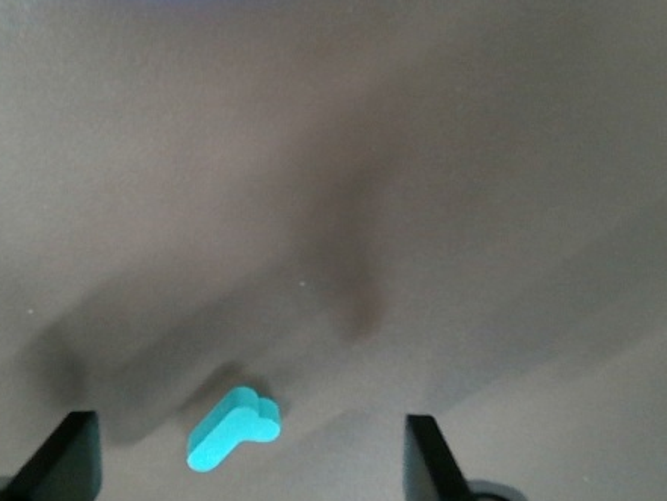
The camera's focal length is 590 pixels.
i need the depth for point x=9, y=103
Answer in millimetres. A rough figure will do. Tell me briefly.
About 115 mm from the camera.

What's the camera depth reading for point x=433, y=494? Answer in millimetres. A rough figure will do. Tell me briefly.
Roughly 124 mm from the viewpoint.

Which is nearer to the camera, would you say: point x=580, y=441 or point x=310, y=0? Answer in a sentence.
It's point x=310, y=0.

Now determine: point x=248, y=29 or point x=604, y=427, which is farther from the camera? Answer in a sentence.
Point x=604, y=427 is deeper.

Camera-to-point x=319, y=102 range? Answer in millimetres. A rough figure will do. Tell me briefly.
Somewhere near 129 mm.

